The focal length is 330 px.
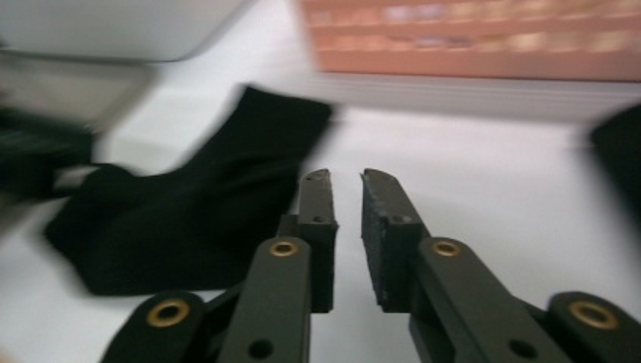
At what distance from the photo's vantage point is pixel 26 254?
0.589ft

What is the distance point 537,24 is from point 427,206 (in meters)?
0.095

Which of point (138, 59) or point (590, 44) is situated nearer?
point (590, 44)

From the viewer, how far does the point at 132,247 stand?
0.143 metres

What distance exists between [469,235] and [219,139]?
0.142m

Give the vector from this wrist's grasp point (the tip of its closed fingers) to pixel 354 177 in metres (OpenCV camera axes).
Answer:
(0.008, -0.008, 0.044)

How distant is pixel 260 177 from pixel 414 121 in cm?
8.4

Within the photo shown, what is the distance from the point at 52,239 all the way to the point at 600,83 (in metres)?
0.268

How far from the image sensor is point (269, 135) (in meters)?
0.185

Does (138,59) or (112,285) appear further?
(138,59)

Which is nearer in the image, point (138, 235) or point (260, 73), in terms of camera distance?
point (138, 235)

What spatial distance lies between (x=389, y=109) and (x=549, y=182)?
3.27 inches

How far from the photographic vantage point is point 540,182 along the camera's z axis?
13.2 centimetres

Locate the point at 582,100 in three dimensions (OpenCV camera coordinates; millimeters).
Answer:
(122, -37, 151)

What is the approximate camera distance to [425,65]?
0.598 feet

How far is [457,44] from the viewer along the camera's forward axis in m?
0.165

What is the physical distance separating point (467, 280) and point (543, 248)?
7.8cm

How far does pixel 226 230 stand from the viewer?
5.65 inches

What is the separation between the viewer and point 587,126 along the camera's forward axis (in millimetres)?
142

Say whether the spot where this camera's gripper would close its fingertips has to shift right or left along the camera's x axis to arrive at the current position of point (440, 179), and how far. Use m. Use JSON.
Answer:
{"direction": "right", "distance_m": 0.044}

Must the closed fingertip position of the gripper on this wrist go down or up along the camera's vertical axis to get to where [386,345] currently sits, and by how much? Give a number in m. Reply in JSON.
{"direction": "down", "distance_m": 0.049}

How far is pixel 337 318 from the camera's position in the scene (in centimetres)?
12.0

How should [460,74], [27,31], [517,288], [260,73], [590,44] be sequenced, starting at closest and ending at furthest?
[517,288] < [590,44] < [460,74] < [260,73] < [27,31]

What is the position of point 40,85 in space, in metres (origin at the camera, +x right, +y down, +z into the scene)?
(-0.268, -0.092, 0.313)

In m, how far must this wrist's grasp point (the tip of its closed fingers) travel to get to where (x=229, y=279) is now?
0.056

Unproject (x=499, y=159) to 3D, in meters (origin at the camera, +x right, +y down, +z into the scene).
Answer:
(0.079, -0.009, 0.143)

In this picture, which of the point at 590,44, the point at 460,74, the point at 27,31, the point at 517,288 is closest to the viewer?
the point at 517,288
